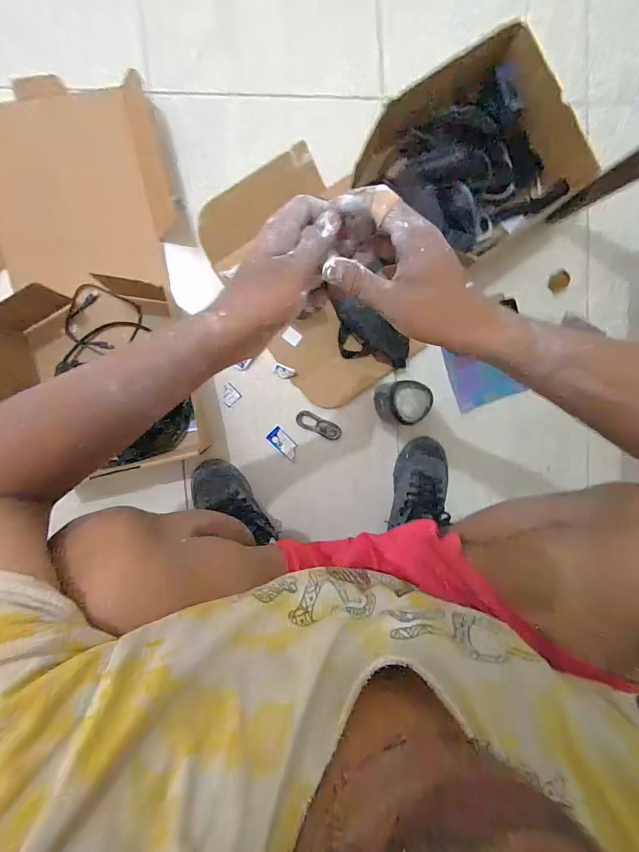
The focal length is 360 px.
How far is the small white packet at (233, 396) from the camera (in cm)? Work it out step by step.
Edge pixels: (230, 383), (230, 408)
Physical span ≈ 4.7 cm
Span in pixels = 408 - 383 = 25 px
Depth = focal length × physical span / span in pixels = 360 × 4.7 / 25 = 67.7 cm
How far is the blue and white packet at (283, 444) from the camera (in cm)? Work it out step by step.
Edge pixels: (268, 433), (294, 461)
Physical span ≈ 7.4 cm
Span in pixels = √((294 - 268)² + (461 - 433)²) = 38 px
Depth = focal length × physical span / span in pixels = 360 × 7.4 / 38 = 70.1 cm
